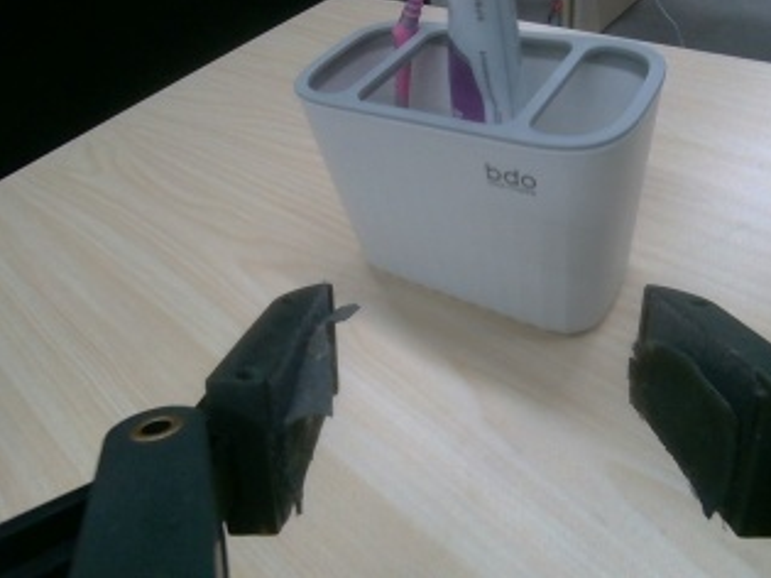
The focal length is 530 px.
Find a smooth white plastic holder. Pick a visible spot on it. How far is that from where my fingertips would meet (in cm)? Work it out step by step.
Where the fingertips would meet: at (479, 314), depth ≈ 11.2 cm
Smooth white plastic holder: at (495, 211), depth ≈ 21.1 cm
Ahead = object depth - fingertip depth = 21.1 - 11.2 = 9.9 cm
Right of the fingertips ≈ 1.4 cm
Down from the fingertips ≈ -3.5 cm
Straight-line distance = √(ahead² + right² + down²) = √(9.9² + 1.4² + (-3.5)²) = 10.6 cm
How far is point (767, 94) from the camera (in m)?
0.369
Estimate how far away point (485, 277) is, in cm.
25.0
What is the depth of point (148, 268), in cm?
34.5
